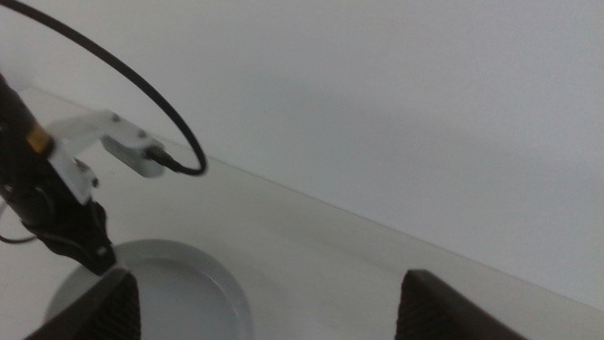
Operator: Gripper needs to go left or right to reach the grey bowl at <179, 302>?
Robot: Should be left.
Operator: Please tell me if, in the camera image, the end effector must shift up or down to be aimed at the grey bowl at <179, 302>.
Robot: Shift down.
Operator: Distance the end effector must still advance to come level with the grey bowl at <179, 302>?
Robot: Something like 35.0 cm.
